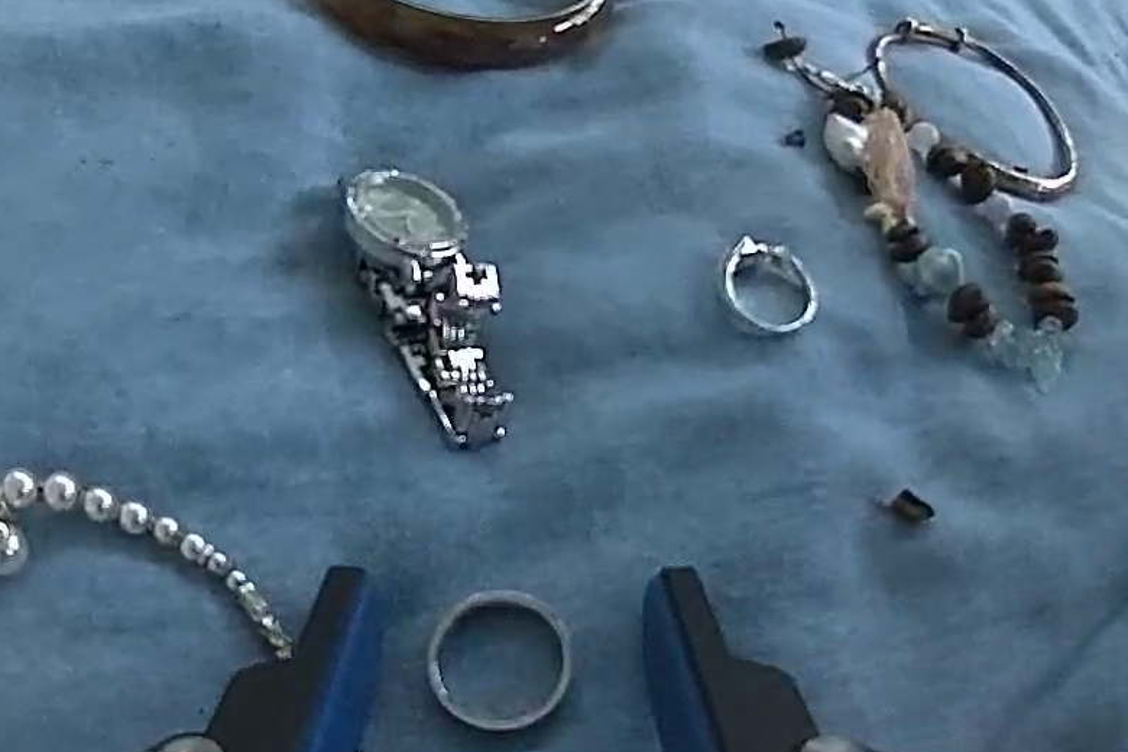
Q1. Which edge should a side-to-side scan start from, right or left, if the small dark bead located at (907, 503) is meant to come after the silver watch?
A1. left

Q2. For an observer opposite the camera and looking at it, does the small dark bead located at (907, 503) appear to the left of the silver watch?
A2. yes

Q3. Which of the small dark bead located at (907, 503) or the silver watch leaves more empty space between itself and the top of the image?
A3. the small dark bead

